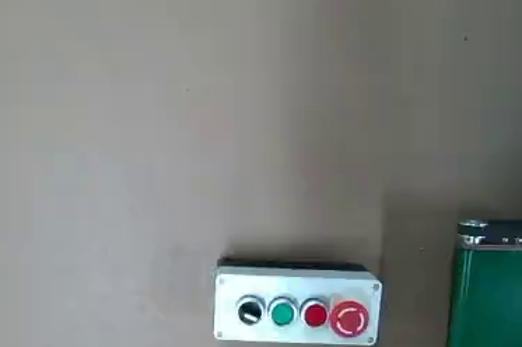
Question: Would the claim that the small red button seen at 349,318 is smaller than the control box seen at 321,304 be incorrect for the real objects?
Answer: no

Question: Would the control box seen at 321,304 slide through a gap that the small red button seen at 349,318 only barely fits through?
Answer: no

